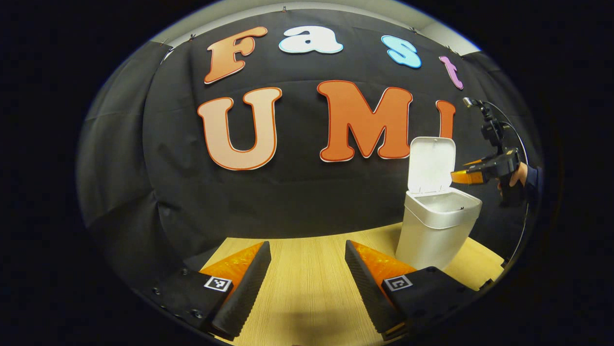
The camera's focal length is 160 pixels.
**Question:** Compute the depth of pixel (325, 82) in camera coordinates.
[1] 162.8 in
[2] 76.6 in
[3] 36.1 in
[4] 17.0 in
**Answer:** 4

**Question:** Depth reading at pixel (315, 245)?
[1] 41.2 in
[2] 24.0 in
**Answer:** 2

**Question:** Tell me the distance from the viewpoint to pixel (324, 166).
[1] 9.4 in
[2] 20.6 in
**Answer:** 2

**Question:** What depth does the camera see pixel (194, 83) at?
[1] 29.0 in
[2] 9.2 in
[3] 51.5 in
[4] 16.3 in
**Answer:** 4

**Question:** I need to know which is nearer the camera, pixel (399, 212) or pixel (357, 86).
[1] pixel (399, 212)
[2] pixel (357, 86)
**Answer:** 2

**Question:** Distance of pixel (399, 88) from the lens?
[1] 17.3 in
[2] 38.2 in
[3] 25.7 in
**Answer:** 1

